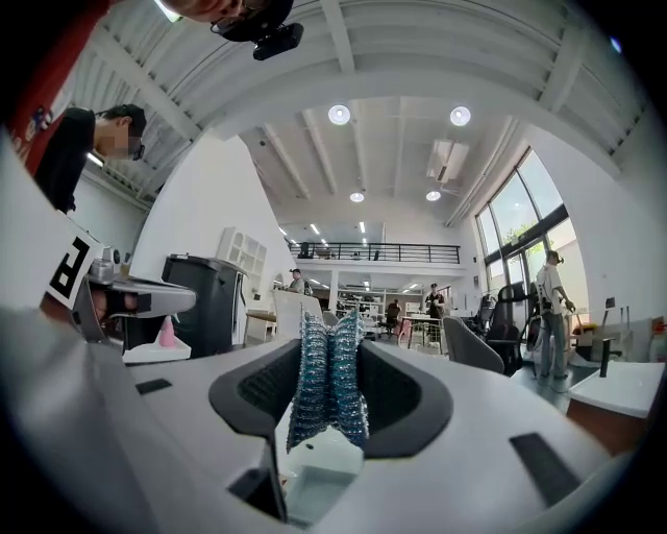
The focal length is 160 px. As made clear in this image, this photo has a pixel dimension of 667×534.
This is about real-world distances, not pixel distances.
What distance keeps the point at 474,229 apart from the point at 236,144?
6336 millimetres

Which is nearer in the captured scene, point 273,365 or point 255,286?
point 273,365

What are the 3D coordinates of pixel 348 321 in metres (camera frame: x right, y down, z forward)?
(0.009, 0.036, 0.098)

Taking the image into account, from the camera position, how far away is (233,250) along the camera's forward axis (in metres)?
2.186

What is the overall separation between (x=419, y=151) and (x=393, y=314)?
4.578 meters

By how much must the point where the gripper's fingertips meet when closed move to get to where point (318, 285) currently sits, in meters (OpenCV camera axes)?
(-0.637, 0.674, 5.757)

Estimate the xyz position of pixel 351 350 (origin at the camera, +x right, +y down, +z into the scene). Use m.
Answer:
(0.010, 0.052, 0.089)

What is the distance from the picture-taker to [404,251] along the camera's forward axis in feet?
16.275

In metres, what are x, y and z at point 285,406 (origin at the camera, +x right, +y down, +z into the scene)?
(-0.028, 0.079, 0.069)

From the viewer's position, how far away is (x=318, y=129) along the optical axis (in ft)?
11.178

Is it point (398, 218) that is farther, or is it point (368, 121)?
point (398, 218)

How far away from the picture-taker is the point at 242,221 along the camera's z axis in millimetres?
2440

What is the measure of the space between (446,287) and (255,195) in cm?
650.4

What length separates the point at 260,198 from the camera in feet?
9.305

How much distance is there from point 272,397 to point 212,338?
1233mm

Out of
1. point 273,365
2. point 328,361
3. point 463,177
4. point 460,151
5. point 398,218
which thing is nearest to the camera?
point 273,365

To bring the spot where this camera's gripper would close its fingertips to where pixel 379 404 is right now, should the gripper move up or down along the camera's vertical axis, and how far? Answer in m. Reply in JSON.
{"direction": "down", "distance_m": 0.019}

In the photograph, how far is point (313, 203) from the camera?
5.838 metres

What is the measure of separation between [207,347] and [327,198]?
19.245ft

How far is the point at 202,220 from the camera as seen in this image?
5.590 feet

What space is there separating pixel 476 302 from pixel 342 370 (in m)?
5.612

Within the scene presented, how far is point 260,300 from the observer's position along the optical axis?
281.7 centimetres

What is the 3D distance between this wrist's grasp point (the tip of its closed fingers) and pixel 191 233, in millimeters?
2372

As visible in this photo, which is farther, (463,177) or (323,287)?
(323,287)

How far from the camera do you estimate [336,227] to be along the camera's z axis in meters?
5.808

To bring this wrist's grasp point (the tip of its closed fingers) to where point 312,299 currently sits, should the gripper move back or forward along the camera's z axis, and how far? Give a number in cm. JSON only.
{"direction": "forward", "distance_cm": 103.1}

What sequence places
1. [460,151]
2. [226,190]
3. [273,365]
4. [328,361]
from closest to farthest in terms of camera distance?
[273,365] → [328,361] → [226,190] → [460,151]
